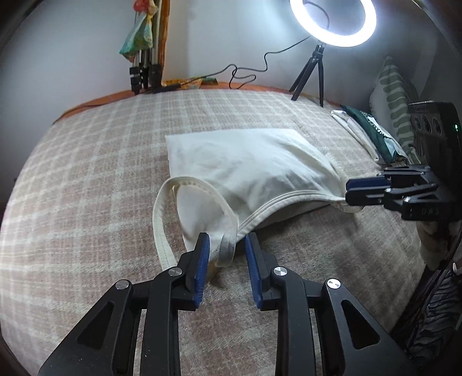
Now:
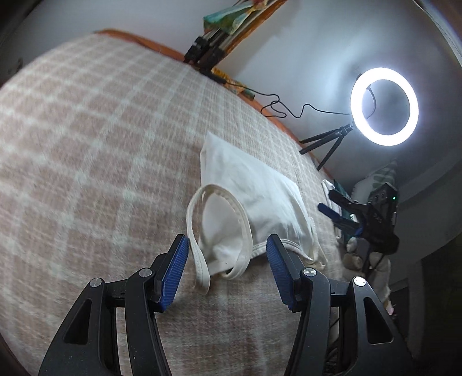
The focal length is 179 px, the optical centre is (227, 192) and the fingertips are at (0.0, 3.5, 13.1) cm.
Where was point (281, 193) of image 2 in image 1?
[269, 146]
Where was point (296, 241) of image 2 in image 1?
[312, 186]
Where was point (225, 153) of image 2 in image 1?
[184, 145]
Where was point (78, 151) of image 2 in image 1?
[71, 215]
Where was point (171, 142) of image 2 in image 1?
[139, 165]
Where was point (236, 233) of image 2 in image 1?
[219, 213]
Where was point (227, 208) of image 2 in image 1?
[198, 194]
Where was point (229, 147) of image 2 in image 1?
[190, 137]
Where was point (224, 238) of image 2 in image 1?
[209, 224]
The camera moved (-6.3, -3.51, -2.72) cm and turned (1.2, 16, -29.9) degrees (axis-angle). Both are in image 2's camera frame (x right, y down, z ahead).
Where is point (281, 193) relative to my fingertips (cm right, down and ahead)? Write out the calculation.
In image 1: (269, 146)
Lens distortion: small
With the camera's turn undone = (269, 146) rotated by (-1.2, -16, 29.9) degrees = (236, 165)
Disparity in x = 236 − 281 = -45 px
Pixels from centre = 236 − 227 = 9 px
Depth = (focal length × move right − pixels from centre × move ahead) / disparity = (179 × (-6.3) − 9 × (-2.72)) / (-45) = (-1127.7 − (-24.48)) / (-45) = -1103.22 / (-45) = 24.5 cm
Right of the camera ≈ 7.6 cm
Down from the camera ≈ 0.1 cm
Offset = (right, down, depth) − fingertips = (7.6, 0.1, 24.5) − (0.0, 3.5, 13.1) = (7.6, -3.4, 11.4) cm
Would the fingertips close on that exact spot? no
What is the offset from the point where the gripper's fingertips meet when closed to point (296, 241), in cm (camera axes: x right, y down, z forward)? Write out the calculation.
In image 1: (312, 186)
Lens distortion: small
With the camera's turn undone = (312, 186) rotated by (-1.2, -16, 29.9) degrees = (250, 217)
Disparity in x = 250 − 296 = -46 px
Pixels from centre = 250 − 227 = 23 px
Depth = (focal length × move right − pixels from centre × move ahead) / disparity = (179 × (-6.3) − 23 × (-2.72)) / (-46) = (-1127.7 − (-62.56)) / (-46) = -1065.14 / (-46) = 23.2 cm
Right of the camera ≈ 9.8 cm
Down from the camera ≈ 6.9 cm
Offset = (right, down, depth) − fingertips = (9.8, 6.9, 23.2) − (0.0, 3.5, 13.1) = (9.8, 3.4, 10.1) cm
Would the fingertips close on that exact spot? no
